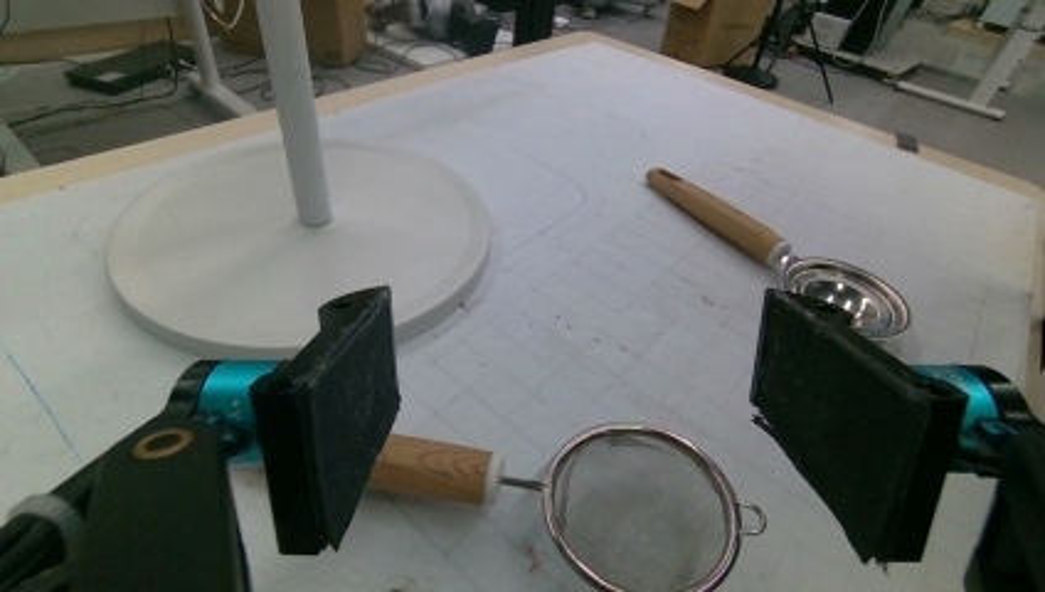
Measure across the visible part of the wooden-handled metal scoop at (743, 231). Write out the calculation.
True size ≈ 19.9 cm
Edges: (646, 174), (908, 328)
Size in the image = sqrt((908 - 646)^2 + (328 - 174)^2) = 304 px
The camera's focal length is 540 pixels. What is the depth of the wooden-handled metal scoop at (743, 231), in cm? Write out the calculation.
Distance from the camera = focal length * true size / size in the image = 540 * 19.9 / 304 = 35.3 cm
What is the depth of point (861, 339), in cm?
7.9
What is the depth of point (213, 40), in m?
2.164
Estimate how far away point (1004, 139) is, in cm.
249.1
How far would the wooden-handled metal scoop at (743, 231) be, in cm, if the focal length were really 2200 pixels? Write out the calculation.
Distance from the camera = focal length * true size / size in the image = 2200 * 19.9 / 304 = 144.0 cm
